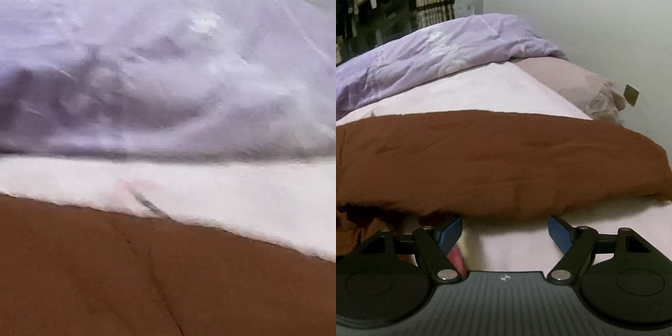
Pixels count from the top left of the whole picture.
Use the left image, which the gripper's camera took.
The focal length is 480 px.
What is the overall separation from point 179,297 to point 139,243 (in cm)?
4.2

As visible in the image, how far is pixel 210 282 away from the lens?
0.746ft

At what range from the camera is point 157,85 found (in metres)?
0.410

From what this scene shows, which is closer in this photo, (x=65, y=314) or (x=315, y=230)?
(x=65, y=314)

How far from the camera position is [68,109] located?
37.9 cm

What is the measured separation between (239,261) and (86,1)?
0.439m

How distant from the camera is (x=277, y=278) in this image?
0.239 meters

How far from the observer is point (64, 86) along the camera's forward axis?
0.374 metres

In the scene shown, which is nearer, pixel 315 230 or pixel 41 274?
pixel 41 274

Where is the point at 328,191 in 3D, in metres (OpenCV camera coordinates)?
(0.142, 0.016, 0.408)

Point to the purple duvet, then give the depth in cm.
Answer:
(0, 76), 35.2 cm

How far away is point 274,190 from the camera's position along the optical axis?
38.9 centimetres

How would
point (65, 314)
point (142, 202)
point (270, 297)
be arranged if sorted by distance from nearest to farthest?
1. point (65, 314)
2. point (270, 297)
3. point (142, 202)

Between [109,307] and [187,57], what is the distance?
0.388 m

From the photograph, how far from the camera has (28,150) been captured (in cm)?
36.9

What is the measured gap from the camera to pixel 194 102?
1.369 ft

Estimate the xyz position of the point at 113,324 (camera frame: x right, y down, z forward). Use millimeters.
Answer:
(-22, 65, 193)

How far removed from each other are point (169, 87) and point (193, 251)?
0.662 feet
